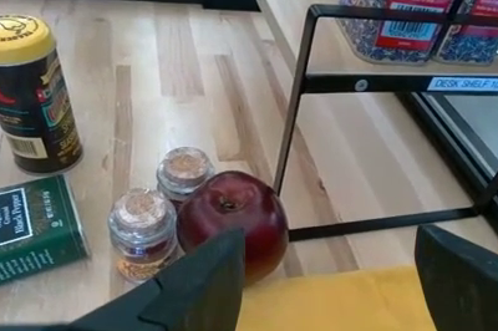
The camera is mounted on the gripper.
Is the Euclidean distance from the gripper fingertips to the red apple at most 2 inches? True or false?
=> false
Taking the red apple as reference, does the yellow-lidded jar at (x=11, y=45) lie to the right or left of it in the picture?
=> left
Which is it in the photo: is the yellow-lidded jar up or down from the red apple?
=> up
